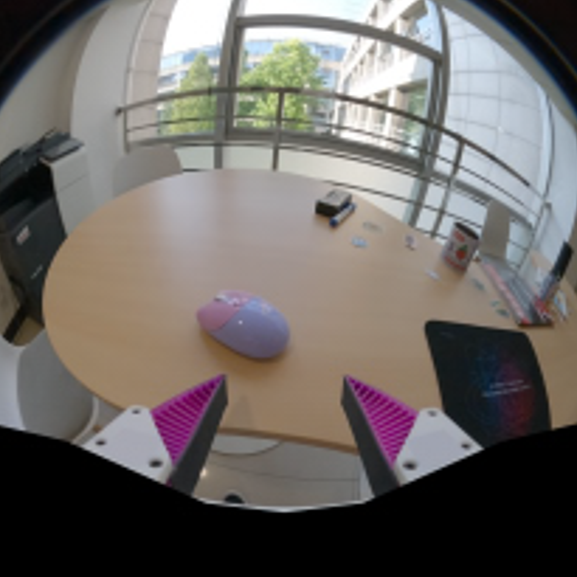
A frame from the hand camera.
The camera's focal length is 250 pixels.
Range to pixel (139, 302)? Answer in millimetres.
275mm
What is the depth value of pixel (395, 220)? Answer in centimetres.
56.2cm
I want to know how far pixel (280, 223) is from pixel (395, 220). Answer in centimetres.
30.3cm
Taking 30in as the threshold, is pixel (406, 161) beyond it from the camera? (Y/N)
Y
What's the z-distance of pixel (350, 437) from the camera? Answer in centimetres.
18.4cm
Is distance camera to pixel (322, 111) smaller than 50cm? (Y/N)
N
